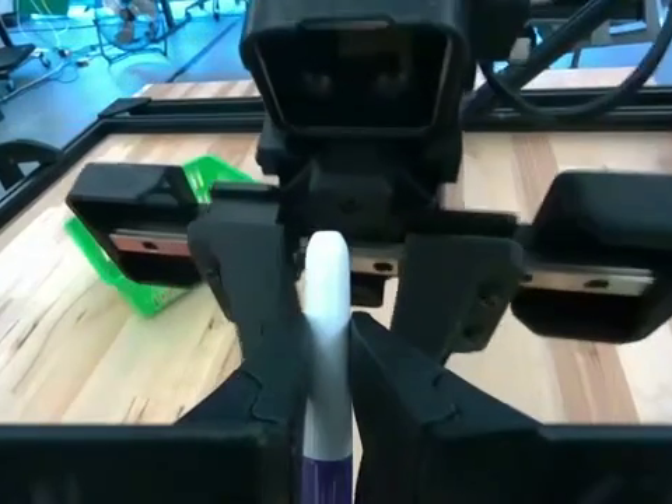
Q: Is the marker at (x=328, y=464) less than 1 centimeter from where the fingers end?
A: Nope
